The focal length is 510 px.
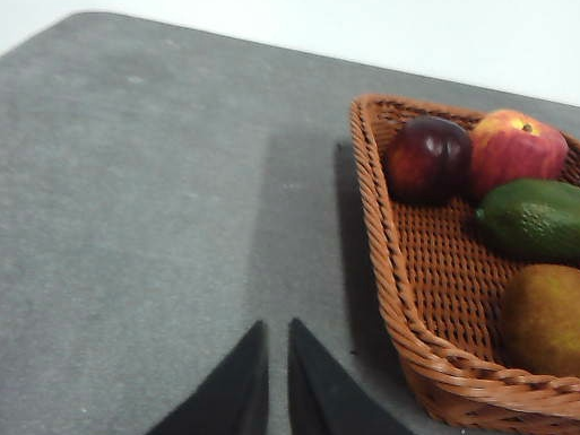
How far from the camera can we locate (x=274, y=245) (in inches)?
13.12

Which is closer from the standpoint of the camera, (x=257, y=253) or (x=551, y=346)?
(x=551, y=346)

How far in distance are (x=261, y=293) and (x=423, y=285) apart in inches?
3.94

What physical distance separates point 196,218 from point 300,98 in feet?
0.858

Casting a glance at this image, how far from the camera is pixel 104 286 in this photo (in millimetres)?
275

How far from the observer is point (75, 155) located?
0.376 meters

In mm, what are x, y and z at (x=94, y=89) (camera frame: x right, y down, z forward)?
(-182, -119, 474)

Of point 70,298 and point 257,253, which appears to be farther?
point 257,253

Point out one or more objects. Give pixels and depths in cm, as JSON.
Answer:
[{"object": "golden fruit", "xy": [564, 324], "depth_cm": 24.7}, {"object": "dark purple fruit", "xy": [429, 159], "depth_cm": 36.2}, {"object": "green fruit", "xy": [538, 217], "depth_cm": 33.0}, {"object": "desk", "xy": [79, 235], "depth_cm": 30.5}, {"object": "wicker basket", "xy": [405, 313], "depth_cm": 21.7}, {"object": "red apple", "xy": [518, 146], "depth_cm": 36.6}]

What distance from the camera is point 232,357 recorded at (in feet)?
0.335

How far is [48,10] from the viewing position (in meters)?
0.665

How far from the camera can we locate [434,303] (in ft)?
0.998

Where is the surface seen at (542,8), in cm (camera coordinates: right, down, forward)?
(32.0, -26.6, 66.0)

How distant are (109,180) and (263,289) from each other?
0.145 metres

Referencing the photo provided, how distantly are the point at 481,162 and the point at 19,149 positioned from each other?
336mm

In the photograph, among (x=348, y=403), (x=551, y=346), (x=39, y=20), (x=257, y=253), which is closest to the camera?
(x=348, y=403)

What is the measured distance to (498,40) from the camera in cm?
68.5

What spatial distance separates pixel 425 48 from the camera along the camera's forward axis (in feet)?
2.271
